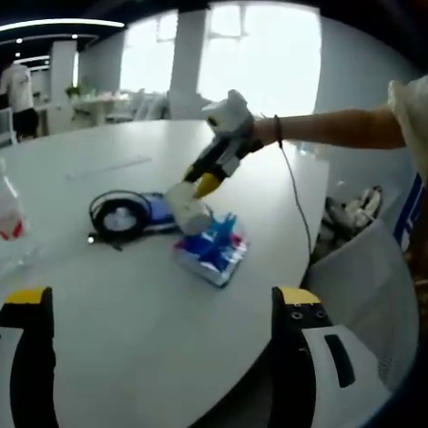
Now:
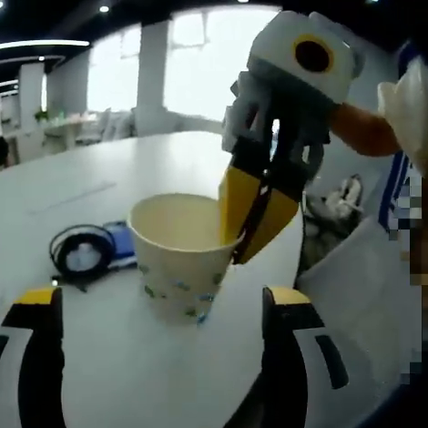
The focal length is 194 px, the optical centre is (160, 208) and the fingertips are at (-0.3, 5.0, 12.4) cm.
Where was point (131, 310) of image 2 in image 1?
[162, 270]
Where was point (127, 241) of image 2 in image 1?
[163, 210]
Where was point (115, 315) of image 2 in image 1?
[147, 274]
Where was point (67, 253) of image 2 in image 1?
[105, 215]
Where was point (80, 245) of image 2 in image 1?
[118, 209]
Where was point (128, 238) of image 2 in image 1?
[163, 207]
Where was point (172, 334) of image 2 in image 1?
[195, 300]
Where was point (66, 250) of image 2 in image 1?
[104, 212]
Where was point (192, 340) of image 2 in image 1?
[211, 308]
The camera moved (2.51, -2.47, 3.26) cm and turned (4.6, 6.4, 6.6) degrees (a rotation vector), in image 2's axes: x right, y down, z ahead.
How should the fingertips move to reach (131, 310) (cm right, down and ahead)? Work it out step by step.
In image 1: (162, 270)
Lens distortion: too large to triangulate
Estimated depth ≈ 24.4 cm
Right of the camera ≈ -4.1 cm
Down from the camera ≈ 14.4 cm
From the fingertips = (right, down, depth) - fingertips = (-4.1, 14.4, 24.4) - (-0.3, 5.0, 12.4) = (-3.8, 9.4, 12.0) cm
If I closed now, would that point be between the fingertips? no
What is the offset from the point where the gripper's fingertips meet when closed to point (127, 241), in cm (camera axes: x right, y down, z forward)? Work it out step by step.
In image 1: (163, 210)
Lens distortion: too large to triangulate
Estimated depth ≈ 35.8 cm
Right of the camera ≈ -6.1 cm
Down from the camera ≈ 6.4 cm
From the fingertips = (right, down, depth) - fingertips = (-6.1, 6.4, 35.8) - (-0.3, 5.0, 12.4) = (-5.8, 1.4, 23.4) cm
If I closed now, would that point be between the fingertips? no
